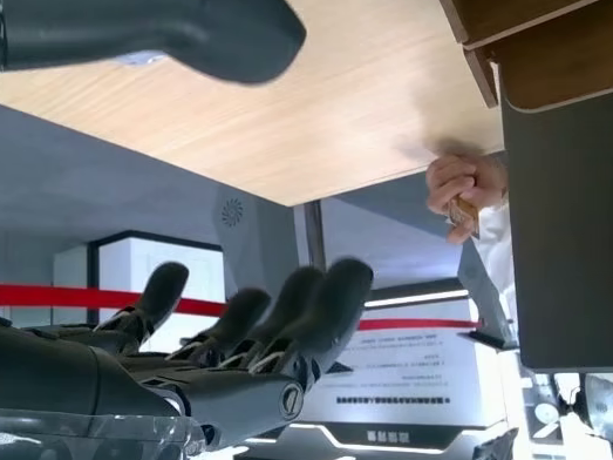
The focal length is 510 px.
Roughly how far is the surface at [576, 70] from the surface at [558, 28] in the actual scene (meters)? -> Close to 0.018 m.
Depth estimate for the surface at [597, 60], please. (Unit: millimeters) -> 187 mm or so.
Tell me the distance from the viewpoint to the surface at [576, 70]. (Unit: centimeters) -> Looks like 19.0 cm.
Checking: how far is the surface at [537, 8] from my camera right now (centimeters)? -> Roughly 17.4 cm.
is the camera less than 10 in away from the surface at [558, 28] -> Yes
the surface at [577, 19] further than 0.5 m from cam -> No
